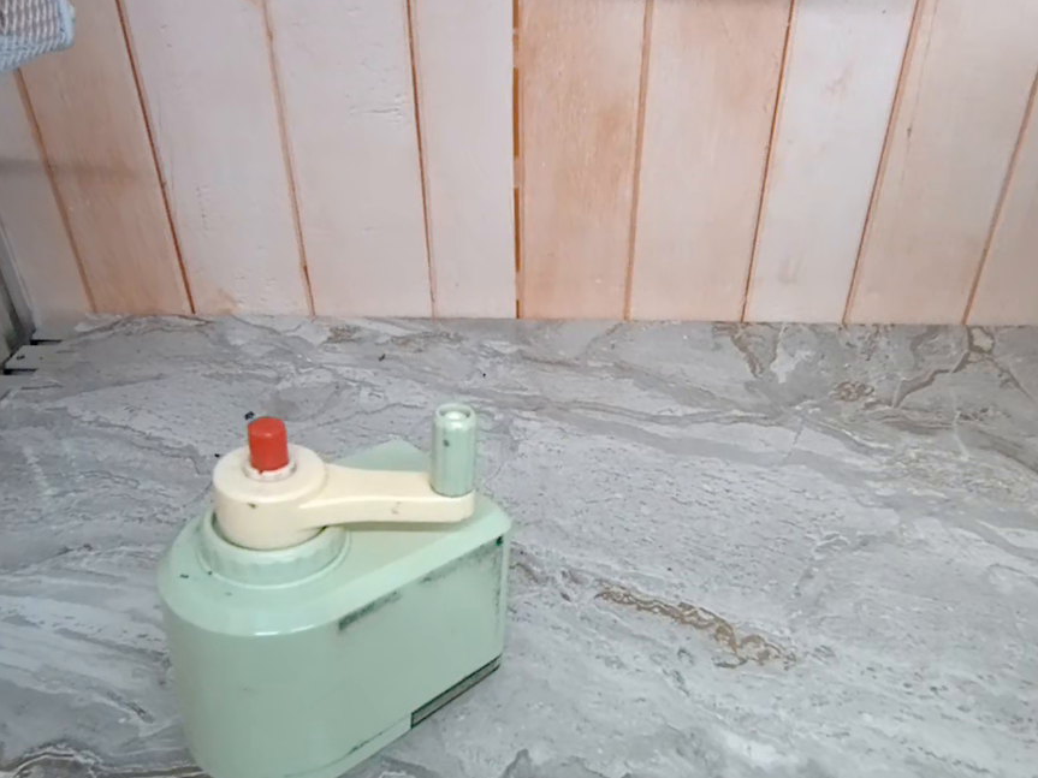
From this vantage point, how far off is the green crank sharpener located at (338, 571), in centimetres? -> 19.4 cm.
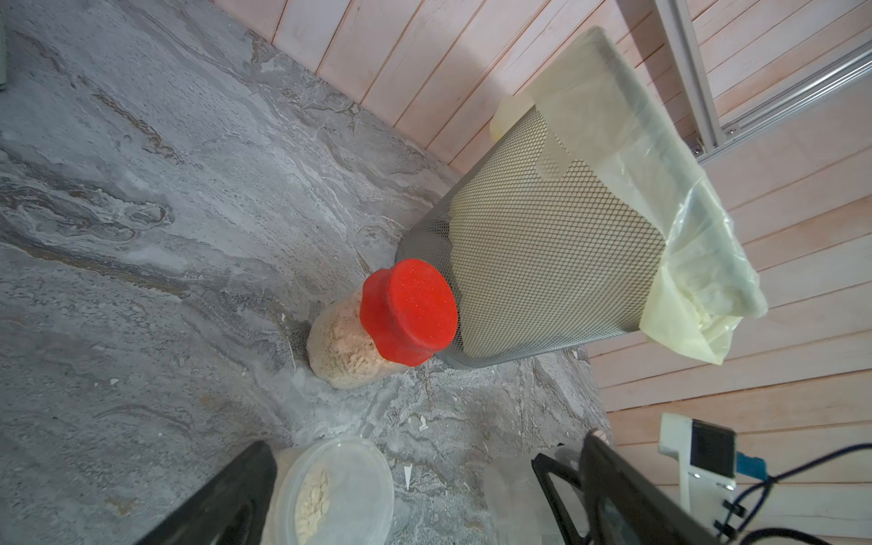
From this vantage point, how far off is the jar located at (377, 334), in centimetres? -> 19.9 cm.
